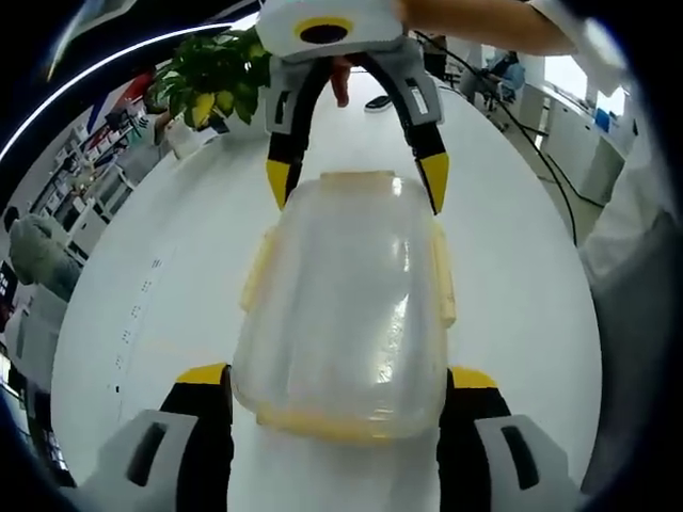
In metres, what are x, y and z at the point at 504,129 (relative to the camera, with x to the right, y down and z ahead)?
(1.894, -1.538, 1.698)

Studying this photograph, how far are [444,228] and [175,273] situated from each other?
0.339m

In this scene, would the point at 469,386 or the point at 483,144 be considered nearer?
the point at 469,386

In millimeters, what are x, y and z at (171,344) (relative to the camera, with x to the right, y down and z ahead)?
(-188, 90, 192)

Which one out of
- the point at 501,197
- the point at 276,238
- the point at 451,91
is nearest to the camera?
the point at 276,238

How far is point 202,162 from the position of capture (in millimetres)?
464

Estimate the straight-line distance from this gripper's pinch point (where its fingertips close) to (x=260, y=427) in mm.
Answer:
100

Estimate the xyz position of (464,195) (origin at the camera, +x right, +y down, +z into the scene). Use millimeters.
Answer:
(156, -85, 238)

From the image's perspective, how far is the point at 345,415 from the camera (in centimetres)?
8.1

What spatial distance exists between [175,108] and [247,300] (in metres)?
0.514

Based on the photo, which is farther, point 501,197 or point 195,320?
point 501,197

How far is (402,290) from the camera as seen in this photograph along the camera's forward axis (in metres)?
0.111

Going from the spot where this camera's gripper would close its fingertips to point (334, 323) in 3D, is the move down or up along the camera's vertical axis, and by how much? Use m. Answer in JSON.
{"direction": "up", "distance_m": 0.022}

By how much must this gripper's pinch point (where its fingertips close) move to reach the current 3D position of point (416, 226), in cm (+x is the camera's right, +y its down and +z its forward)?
(5.1, -7.4, 0.7)

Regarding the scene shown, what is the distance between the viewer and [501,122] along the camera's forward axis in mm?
1741

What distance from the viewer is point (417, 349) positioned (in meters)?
0.095

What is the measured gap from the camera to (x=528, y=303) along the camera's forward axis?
15.2 cm

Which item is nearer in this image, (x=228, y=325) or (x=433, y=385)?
(x=433, y=385)

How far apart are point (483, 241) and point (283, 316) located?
0.672 feet

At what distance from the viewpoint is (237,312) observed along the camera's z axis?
7.96 inches

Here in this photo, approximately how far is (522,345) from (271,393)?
193 mm

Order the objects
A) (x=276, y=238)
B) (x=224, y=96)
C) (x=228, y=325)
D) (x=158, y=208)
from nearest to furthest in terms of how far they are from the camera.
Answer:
(x=276, y=238)
(x=228, y=325)
(x=224, y=96)
(x=158, y=208)

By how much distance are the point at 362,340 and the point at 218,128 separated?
71.9 centimetres

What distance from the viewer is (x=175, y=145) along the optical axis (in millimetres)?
495

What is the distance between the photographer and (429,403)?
79 mm

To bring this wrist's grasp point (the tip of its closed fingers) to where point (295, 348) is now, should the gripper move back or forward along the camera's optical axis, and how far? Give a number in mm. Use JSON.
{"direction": "back", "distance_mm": 21}

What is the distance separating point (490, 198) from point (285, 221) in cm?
24.7
